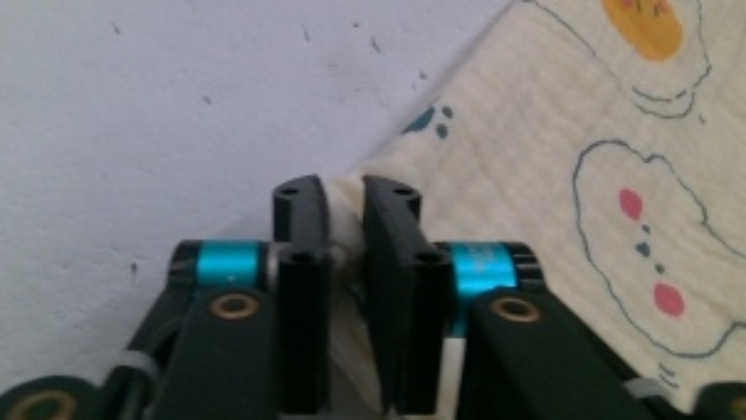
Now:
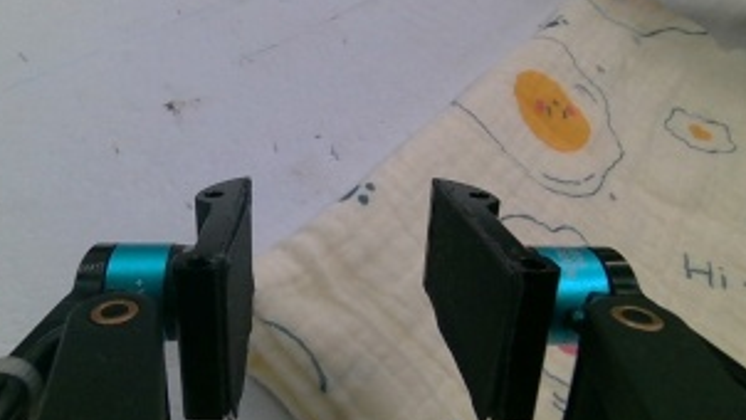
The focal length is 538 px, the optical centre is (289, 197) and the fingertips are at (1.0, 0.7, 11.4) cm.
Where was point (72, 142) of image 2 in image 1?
[62, 17]
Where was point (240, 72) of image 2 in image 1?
out of view
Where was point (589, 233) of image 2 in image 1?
[679, 163]
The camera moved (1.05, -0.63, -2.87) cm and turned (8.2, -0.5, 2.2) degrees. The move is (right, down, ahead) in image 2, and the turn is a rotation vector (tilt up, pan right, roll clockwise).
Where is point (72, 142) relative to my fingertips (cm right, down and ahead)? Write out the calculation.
Same point in image 1: (62, 17)
Lens distortion: small
With the camera's turn undone = (62, 17) rotated by (-8.2, 0.5, -2.2) degrees = (70, 108)
Parallax in y = 108 - 142 = -34 px
Pixels from centre = 108 - 197 = -89 px
Depth = (focal length * move down - pixels from centre * move ahead) / parallax = (538 * (-0.63) - (-89) * (-2.87)) / (-34) = (-338.94 - 255.43) / (-34) = -594.37 / (-34) = 17.5 cm
Right of the camera = (x - centre x) * depth / focal length = (72 - 289) * 17.5 / 538 = -7.1 cm
Down from the camera = (y - centre y) * depth / focal length = (142 - 197) * 17.5 / 538 = -1.8 cm
From the fingertips = (right, down, depth) - fingertips = (-7.1, -1.8, 17.5) - (1.0, 0.7, 11.4) = (-8.1, -2.5, 6.1) cm
Between the fingers? no
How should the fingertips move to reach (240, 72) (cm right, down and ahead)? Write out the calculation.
Same point in image 1: out of view, so can't triangulate
Depth ≈ 20.8 cm
Right of the camera = (x - centre x) * depth / focal length = (240 - 289) * 20.8 / 538 = -1.9 cm
Down from the camera = (y - centre y) * depth / focal length = (72 - 197) * 20.8 / 538 = -4.8 cm
From the fingertips = (right, down, depth) - fingertips = (-1.9, -4.8, 20.8) - (1.0, 0.7, 11.4) = (-2.9, -5.5, 9.4) cm
Between the fingers? no
